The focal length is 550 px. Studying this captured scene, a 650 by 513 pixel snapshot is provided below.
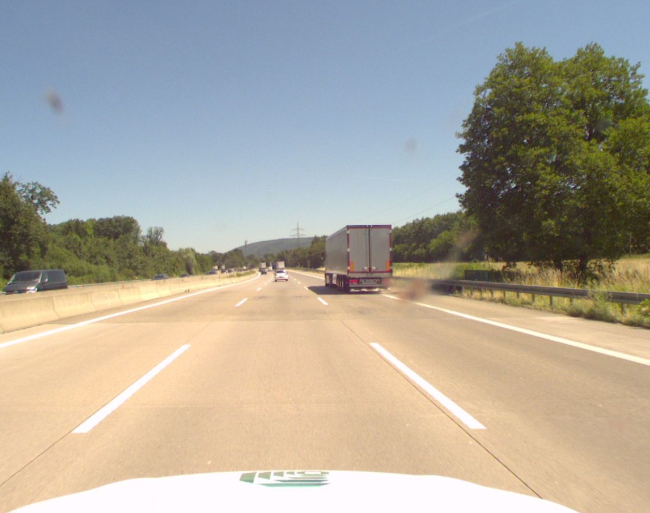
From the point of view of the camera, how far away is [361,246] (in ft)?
101

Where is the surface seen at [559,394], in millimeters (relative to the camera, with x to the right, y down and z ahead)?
(2669, 1592, 6634)

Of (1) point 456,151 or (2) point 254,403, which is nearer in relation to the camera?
(2) point 254,403

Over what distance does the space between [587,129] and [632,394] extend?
29387 mm

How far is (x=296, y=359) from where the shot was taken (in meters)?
9.18

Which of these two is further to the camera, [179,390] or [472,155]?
[472,155]

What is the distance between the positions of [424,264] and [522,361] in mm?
45061

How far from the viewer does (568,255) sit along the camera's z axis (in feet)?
106

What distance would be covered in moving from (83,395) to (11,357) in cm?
404

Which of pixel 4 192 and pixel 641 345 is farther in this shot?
pixel 4 192

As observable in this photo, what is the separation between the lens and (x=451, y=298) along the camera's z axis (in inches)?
1038

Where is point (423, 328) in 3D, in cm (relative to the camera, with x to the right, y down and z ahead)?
(235, 176, 1385)

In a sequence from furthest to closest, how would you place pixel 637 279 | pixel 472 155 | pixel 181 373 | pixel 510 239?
pixel 510 239 > pixel 472 155 > pixel 637 279 > pixel 181 373

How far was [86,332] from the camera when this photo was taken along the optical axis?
44.1 feet

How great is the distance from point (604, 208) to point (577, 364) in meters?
20.8

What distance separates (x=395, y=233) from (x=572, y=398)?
24464 millimetres

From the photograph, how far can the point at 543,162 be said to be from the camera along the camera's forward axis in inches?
1104

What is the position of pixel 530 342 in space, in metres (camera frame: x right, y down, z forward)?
(3.94, 1.67, 11.15)

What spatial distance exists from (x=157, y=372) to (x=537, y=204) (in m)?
26.3

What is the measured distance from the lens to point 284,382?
7283 mm

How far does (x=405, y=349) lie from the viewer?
33.9 ft

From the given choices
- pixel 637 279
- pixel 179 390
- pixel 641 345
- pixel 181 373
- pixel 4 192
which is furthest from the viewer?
pixel 4 192

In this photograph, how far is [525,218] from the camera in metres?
29.7
